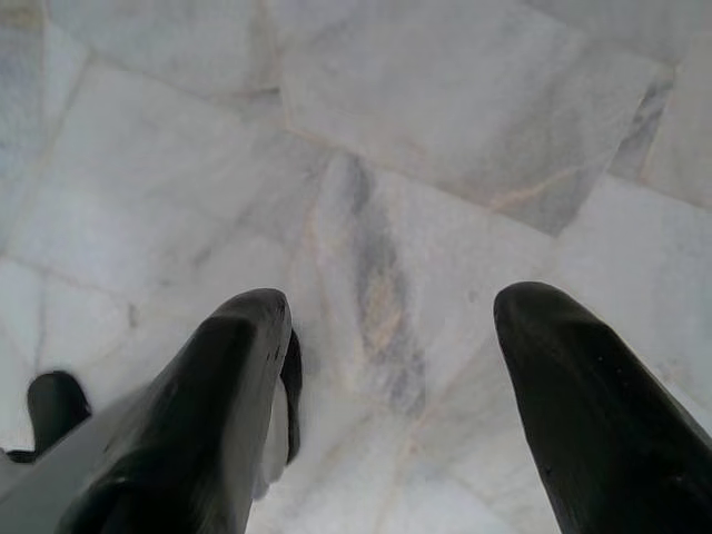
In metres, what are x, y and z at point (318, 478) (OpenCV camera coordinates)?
(-0.052, 0.306, 0.629)

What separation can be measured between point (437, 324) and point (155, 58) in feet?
1.863

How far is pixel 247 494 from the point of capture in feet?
0.242

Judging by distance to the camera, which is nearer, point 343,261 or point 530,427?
point 530,427

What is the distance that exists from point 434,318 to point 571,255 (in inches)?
8.98

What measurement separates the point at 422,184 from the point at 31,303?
58.1 centimetres

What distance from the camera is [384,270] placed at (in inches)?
25.57

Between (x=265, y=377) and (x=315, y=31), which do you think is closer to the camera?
(x=265, y=377)

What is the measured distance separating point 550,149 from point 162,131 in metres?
0.576

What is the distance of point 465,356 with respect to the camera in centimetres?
64.7

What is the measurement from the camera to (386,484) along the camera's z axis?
63.3cm

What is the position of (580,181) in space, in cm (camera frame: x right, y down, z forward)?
(34.1, -12.2, 67.4)

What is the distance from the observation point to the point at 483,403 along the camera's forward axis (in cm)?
64.4

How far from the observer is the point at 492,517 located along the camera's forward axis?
63.6cm

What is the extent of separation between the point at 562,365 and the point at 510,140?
0.663 meters

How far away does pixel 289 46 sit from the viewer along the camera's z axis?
0.661 metres

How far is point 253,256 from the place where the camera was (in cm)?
64.3

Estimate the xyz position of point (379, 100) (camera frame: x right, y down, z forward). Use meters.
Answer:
(0.036, -0.241, 0.664)

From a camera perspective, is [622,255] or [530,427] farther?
[622,255]

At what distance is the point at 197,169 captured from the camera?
64.6 centimetres

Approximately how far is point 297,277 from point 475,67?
16.33 inches
